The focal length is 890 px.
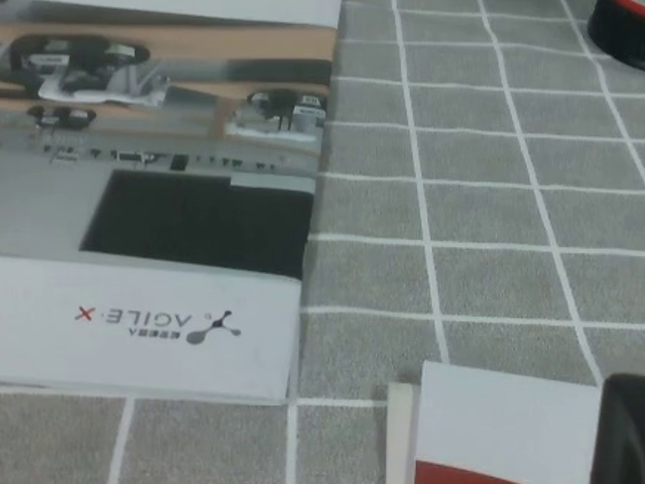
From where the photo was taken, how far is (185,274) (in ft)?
1.018

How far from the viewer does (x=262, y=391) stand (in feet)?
0.897

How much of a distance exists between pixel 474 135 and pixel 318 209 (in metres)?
0.090

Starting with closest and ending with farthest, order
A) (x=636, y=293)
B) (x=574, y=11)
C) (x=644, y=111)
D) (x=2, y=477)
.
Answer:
1. (x=2, y=477)
2. (x=636, y=293)
3. (x=644, y=111)
4. (x=574, y=11)

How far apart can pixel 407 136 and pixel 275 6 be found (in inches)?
5.02

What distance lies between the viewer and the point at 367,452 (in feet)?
0.855

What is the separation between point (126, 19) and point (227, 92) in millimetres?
86

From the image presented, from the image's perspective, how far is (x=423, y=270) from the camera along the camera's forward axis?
1.061 feet

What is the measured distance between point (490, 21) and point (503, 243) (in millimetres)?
184

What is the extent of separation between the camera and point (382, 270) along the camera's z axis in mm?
322

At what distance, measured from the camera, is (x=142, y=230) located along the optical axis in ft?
1.073

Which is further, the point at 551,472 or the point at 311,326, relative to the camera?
the point at 311,326

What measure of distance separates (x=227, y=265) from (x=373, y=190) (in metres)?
0.076

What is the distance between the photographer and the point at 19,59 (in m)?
0.416

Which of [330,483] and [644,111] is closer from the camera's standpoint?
[330,483]

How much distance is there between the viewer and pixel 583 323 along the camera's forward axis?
307 mm

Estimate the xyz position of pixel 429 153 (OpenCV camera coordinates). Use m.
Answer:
(0.046, -0.038, 0.381)

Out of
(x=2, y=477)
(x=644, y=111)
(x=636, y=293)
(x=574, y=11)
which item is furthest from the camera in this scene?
(x=574, y=11)

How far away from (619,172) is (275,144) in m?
0.145

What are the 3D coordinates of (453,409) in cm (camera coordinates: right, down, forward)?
(3.9, 5.0, 26.9)

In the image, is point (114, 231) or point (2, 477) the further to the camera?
point (114, 231)

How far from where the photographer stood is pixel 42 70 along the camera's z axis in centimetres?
41.0

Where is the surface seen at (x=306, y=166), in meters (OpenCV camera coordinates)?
(-0.006, -0.031, 0.363)
